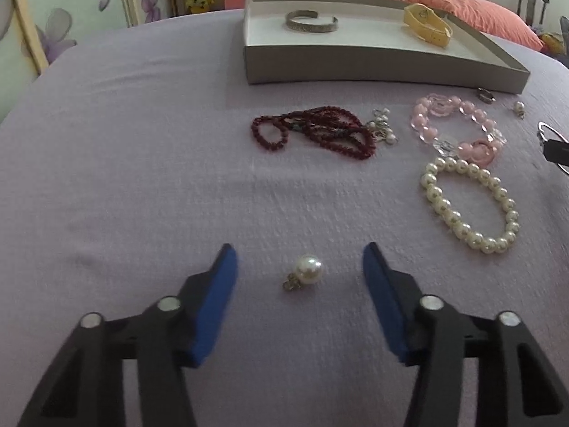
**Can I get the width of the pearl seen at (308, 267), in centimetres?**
1.2cm.

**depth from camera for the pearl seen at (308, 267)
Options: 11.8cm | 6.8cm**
11.8cm

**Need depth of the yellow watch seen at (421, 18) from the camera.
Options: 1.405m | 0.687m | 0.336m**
0.336m

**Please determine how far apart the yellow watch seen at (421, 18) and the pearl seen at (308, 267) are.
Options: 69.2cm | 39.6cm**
39.6cm

